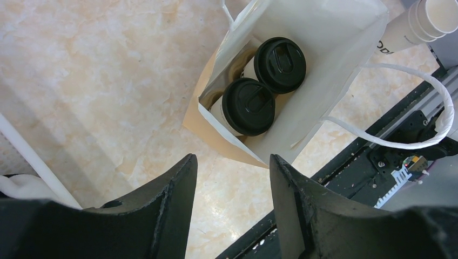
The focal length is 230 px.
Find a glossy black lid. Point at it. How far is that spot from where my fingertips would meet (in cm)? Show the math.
Where the fingertips would meet: at (232, 159), depth ≈ 14.9 cm
Glossy black lid: at (248, 100), depth ≈ 33.3 cm
Forward = object depth - fingertip depth = 33.3 - 14.9 = 18.4 cm
Right of the fingertips ≈ 2.3 cm
Down from the fingertips ≈ -6.1 cm
Distance = √(forward² + right² + down²) = √(18.4² + 2.3² + (-6.1)²) = 19.5 cm
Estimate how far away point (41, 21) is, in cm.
41.6
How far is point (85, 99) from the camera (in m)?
0.422
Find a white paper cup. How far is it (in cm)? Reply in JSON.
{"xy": [438, 11], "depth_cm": 44.1}
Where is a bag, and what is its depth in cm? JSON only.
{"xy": [334, 28], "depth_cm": 30.8}
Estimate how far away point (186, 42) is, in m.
0.473
